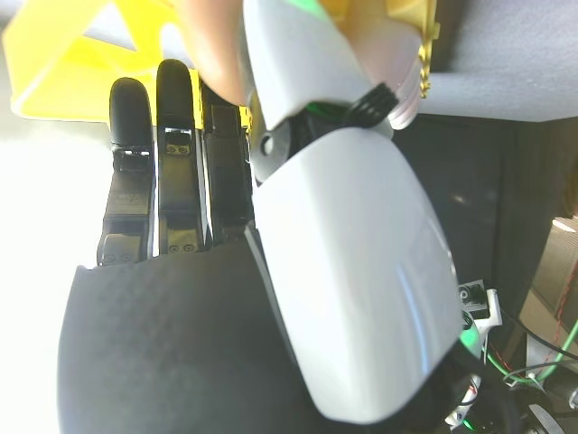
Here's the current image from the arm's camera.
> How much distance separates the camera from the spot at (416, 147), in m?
0.684 metres
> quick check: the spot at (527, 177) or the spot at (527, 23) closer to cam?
the spot at (527, 23)
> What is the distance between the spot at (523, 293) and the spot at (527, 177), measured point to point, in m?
0.363 metres
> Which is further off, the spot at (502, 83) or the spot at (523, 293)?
the spot at (523, 293)
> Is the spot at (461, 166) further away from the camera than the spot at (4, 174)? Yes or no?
yes
